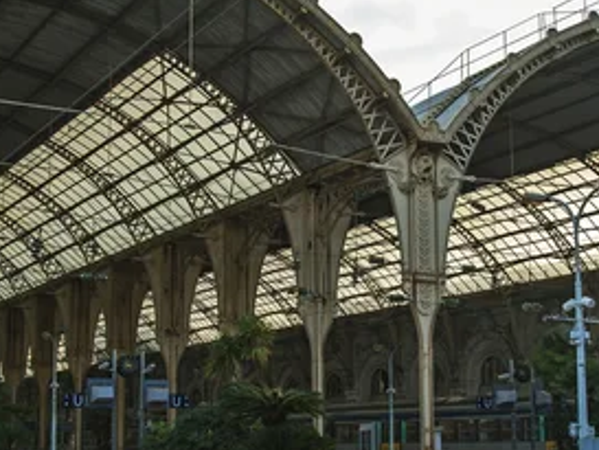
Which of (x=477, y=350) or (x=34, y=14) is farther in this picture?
(x=477, y=350)

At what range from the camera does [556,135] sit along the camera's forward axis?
50991mm

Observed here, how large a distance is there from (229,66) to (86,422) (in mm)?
40901

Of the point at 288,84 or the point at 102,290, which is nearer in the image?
the point at 288,84

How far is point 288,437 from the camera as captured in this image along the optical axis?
30.8 m

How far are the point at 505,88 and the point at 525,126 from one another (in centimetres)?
1420

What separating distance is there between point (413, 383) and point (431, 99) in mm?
30643

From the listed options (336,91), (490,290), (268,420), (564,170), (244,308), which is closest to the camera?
(268,420)

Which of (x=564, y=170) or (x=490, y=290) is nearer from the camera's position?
(x=564, y=170)

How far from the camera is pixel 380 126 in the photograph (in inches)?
1419

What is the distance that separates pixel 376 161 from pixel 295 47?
473cm

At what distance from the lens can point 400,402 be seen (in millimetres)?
60792

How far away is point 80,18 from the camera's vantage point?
40517mm

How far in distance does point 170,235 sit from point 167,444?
59.2ft

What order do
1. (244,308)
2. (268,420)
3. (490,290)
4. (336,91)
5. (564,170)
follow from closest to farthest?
(268,420) < (336,91) < (244,308) < (564,170) < (490,290)

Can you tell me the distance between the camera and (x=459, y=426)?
49211mm

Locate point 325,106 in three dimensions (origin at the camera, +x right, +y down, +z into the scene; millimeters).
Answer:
(937, -4160, 38681)

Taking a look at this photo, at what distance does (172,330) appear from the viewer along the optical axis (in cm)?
4987

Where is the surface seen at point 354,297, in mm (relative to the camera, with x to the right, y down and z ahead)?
(3821, 5044, 75448)

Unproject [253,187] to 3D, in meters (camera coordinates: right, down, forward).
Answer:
(-2.00, -1.61, 47.62)

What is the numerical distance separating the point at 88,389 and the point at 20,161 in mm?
13448

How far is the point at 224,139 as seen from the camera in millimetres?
45792

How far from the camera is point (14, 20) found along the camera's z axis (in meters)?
41.0
